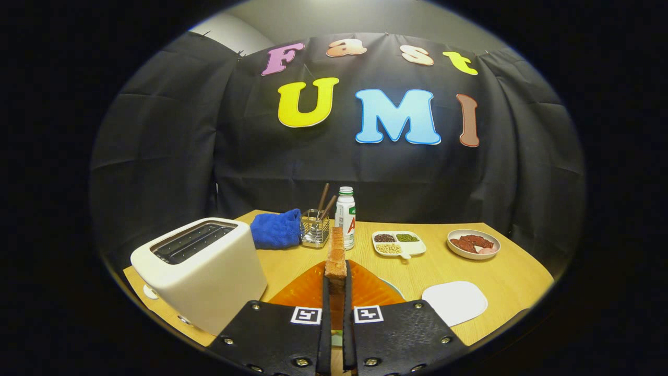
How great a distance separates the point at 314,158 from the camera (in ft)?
2.363

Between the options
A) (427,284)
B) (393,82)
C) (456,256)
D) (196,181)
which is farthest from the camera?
(196,181)

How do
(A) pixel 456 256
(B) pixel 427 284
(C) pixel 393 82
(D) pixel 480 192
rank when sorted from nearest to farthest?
(B) pixel 427 284 < (A) pixel 456 256 < (C) pixel 393 82 < (D) pixel 480 192

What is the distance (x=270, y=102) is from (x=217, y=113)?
39.9 centimetres

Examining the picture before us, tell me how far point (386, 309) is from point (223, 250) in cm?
20.1

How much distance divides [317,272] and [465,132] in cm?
85.4

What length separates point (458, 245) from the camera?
0.428 m

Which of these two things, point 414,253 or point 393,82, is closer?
point 414,253

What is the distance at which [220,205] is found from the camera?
0.867 meters

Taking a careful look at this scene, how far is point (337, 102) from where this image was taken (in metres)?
0.658

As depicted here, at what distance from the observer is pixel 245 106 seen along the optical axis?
2.369 ft

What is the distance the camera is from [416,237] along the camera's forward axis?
52.4cm

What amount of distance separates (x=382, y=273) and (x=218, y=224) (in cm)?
37.3

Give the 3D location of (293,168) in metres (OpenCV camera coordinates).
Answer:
(-0.207, -0.136, 0.745)

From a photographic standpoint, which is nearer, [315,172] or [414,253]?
[414,253]

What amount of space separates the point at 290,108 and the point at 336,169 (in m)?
0.413

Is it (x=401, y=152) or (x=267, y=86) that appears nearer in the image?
(x=401, y=152)

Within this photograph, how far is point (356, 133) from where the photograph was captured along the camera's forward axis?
0.671 metres

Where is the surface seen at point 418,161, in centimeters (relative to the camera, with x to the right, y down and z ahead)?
(33.0, -15.7, 64.2)

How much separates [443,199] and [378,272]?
0.528 metres

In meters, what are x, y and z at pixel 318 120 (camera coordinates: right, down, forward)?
(-0.092, -0.376, 0.685)

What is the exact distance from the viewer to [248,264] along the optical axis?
22.0 cm

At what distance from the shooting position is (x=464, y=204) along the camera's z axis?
0.674 m
